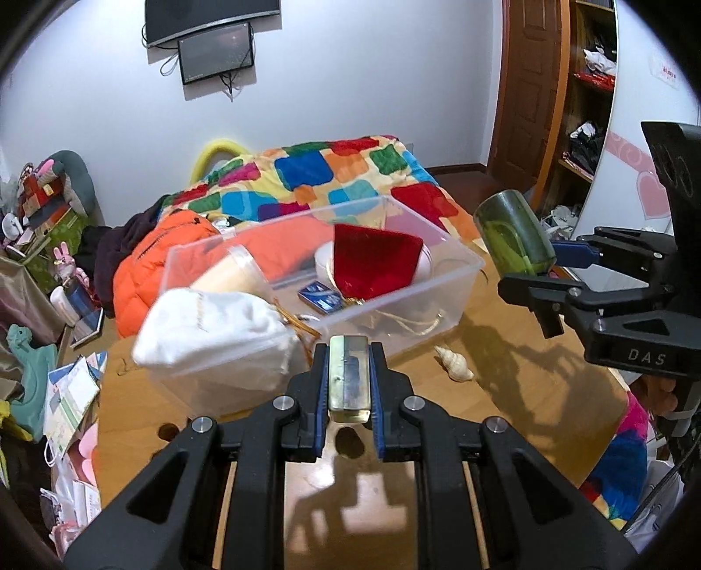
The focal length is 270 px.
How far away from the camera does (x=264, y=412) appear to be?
0.073m

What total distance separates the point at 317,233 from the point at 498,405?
0.253 meters

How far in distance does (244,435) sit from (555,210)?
1.759 meters

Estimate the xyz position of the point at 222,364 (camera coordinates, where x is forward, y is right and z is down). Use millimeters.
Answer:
(140, -75, 48)

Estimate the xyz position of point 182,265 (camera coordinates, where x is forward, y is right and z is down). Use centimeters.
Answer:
(23.7, -17.4, -1.7)

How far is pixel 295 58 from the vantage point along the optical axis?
1.120 m

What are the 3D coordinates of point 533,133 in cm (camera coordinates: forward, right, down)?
(146.2, 138.9, -113.3)

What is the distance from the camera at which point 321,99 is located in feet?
4.471

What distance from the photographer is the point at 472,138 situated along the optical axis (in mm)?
1974

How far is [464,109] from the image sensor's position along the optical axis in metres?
1.736

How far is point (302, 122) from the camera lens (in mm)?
1427

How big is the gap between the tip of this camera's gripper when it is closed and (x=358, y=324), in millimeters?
44

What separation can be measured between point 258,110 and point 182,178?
0.614 m

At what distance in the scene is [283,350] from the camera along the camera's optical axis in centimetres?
15.7

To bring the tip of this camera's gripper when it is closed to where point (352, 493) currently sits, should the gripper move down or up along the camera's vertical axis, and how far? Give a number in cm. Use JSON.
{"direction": "down", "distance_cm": 10.5}

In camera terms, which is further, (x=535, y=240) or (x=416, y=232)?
(x=416, y=232)

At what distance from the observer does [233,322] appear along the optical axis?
15.6 cm

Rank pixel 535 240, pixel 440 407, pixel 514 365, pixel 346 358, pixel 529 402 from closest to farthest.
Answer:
pixel 440 407, pixel 346 358, pixel 535 240, pixel 529 402, pixel 514 365

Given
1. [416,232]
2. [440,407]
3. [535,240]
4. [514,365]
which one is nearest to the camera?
[440,407]

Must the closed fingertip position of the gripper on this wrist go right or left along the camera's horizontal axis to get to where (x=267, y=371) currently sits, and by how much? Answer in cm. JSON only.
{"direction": "left", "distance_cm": 5.5}

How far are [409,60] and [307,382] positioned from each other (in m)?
2.013

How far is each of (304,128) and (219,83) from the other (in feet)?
2.028

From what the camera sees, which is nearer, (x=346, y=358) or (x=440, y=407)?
(x=440, y=407)

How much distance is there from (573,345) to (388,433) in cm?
27.8

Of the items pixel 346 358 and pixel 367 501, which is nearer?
pixel 346 358

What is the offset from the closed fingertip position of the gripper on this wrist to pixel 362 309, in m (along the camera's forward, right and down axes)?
(0.036, 0.008, -0.018)

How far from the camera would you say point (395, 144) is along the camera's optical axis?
0.755 meters
